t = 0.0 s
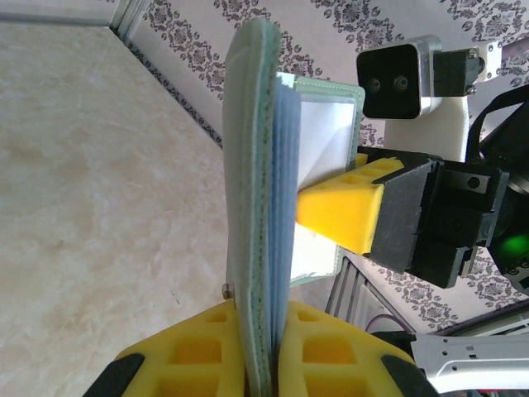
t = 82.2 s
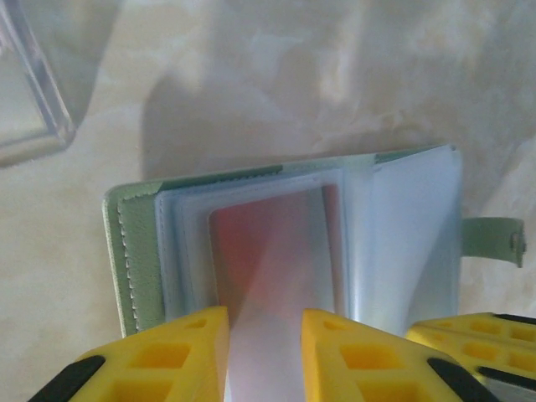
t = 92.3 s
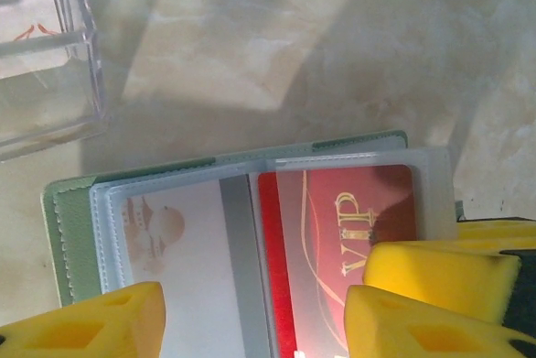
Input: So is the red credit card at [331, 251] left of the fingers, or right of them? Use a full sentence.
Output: Measured against the claw, the red credit card at [331, 251] lies right.
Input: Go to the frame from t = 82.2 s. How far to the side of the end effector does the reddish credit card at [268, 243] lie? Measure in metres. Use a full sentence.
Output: The TCP must translate sideways to align with the reddish credit card at [268, 243], by 0.001 metres right.
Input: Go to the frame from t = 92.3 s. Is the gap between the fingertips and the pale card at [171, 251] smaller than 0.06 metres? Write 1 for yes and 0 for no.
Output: 1
